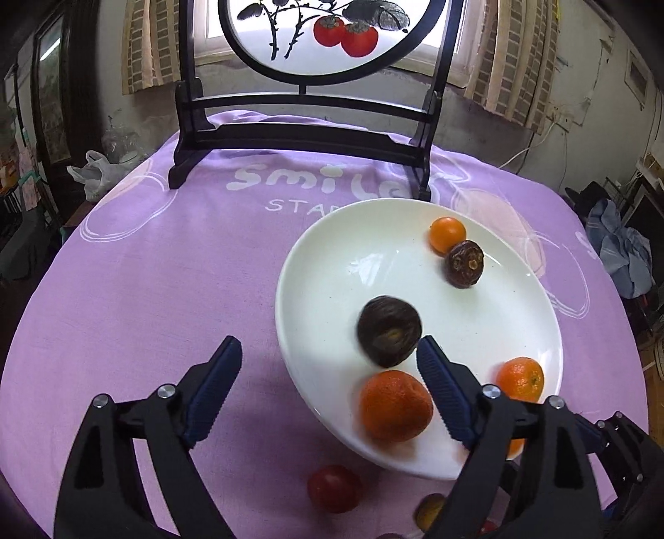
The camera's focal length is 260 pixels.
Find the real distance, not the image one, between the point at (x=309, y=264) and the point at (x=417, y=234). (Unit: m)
0.12 metres.
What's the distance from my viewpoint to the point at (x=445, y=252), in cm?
23 centimetres.
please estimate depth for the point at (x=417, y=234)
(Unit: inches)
10 inches.
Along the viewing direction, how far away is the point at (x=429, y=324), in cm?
19 centimetres.
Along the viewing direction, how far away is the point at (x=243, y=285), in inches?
8 inches.
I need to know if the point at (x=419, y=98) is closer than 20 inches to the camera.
No.
